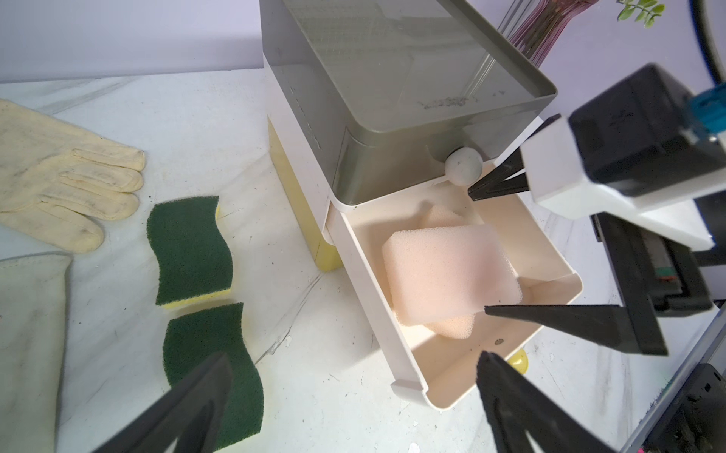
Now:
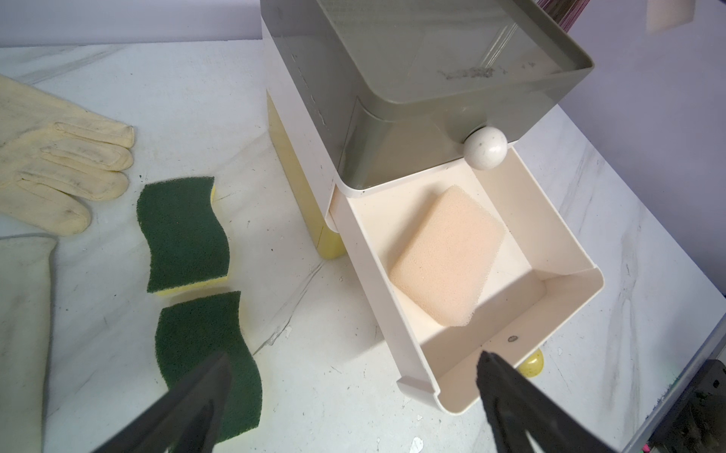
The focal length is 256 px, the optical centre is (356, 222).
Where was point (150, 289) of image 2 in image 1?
[158, 302]
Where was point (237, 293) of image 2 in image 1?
[240, 305]
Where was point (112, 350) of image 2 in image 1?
[122, 360]
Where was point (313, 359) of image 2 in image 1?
[312, 368]
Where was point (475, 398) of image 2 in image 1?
[465, 395]
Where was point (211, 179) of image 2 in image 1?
[216, 198]
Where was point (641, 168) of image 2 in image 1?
hidden
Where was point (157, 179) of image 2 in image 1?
[166, 199]
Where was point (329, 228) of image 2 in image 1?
[326, 242]
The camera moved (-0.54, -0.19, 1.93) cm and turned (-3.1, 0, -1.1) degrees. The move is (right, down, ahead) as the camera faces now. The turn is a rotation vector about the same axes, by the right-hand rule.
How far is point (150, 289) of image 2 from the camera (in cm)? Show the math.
Match in image 1: (158, 302)
Lens distortion: small
Corrected for the turn = (158, 302) rotated by (3.1, 0, 1.1) degrees = (160, 283)
Disparity in x = 160 - 150 = 10 px
Pixels from centre = 160 - 356 = -196 px
Depth = (focal length * move right - pixels from centre * move ahead) / disparity = (256 * (-0.54) - (-196) * 1.93) / 10 = (-138.24 - (-378.28)) / 10 = 240.04 / 10 = 24.0 cm
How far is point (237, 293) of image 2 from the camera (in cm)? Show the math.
Match in image 1: (240, 305)
Lens distortion: small
Corrected for the turn = (240, 305) rotated by (3.1, 0, 1.1) degrees = (240, 288)
Disparity in y = 288 - 293 = -5 px, too small to triangulate
Depth by eye ~ 25.2 cm
